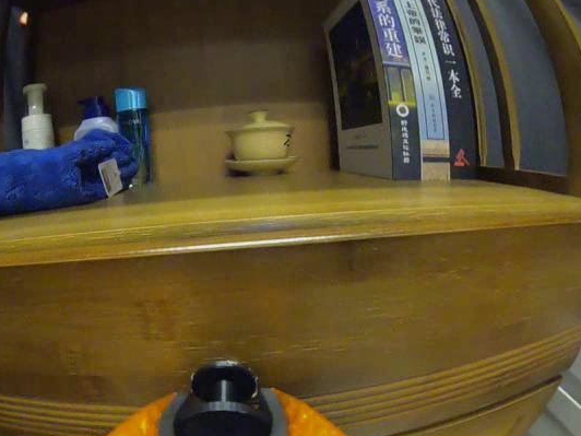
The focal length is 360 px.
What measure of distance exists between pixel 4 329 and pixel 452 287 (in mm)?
220

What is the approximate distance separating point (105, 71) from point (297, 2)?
0.330m

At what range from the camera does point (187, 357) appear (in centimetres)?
13.9

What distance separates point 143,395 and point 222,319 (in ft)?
0.195

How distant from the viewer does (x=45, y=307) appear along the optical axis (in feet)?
0.409

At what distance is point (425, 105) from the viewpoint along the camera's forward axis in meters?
0.322

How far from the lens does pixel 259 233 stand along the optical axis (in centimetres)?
14.5

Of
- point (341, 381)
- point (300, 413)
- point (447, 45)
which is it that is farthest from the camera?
point (447, 45)

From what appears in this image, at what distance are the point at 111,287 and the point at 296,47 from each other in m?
0.508

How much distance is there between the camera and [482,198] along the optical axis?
208mm

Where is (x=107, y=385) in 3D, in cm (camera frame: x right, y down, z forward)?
(-8.3, 8.8, 13.3)

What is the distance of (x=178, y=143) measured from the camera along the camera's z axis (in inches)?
19.37

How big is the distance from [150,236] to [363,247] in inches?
3.50

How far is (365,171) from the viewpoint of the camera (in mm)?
397

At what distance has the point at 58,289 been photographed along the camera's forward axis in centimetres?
12.5

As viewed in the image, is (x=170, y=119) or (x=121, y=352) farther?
(x=170, y=119)

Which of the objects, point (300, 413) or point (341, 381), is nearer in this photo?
point (300, 413)

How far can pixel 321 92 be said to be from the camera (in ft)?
1.698

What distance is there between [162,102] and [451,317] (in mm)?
481

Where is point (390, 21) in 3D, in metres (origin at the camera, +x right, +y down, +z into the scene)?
(0.111, -0.231, 0.302)

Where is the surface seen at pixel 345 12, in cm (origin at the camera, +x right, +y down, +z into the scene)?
(8.0, -28.6, 36.3)

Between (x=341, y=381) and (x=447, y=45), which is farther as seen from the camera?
(x=447, y=45)

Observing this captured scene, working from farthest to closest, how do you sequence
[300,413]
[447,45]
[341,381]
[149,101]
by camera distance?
[149,101] → [447,45] → [341,381] → [300,413]
